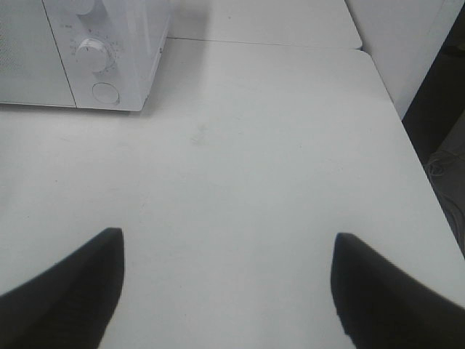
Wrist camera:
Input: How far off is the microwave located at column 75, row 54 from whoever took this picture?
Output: It's 45.9 cm away.
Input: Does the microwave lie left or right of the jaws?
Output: Easy: left.
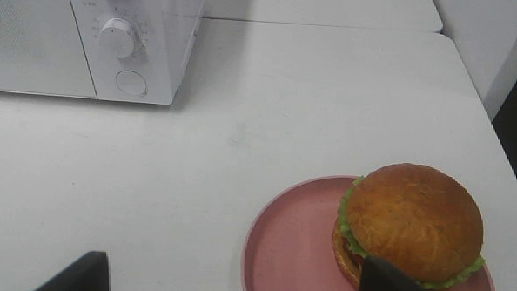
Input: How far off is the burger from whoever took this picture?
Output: It's 30.8 cm away.
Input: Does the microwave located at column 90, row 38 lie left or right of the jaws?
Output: Easy: left.
